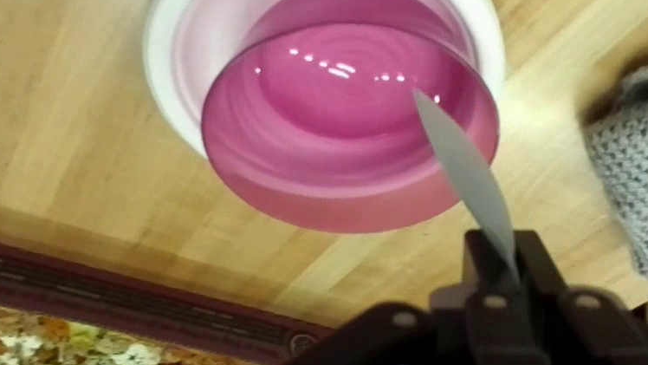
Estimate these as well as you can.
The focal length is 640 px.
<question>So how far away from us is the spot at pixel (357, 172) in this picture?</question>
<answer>Around 32.0cm.</answer>
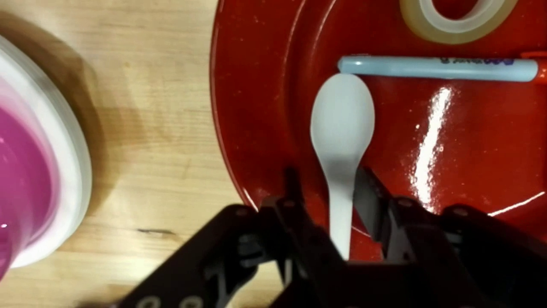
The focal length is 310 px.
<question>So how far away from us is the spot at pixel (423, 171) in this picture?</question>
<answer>Around 17.7cm.</answer>
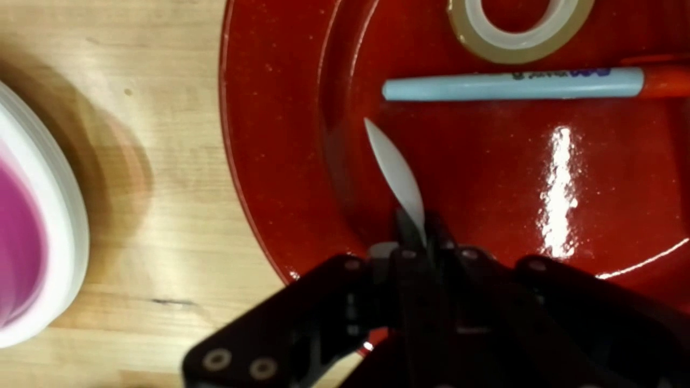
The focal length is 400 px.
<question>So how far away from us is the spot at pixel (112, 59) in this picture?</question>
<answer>Around 16.9cm.</answer>
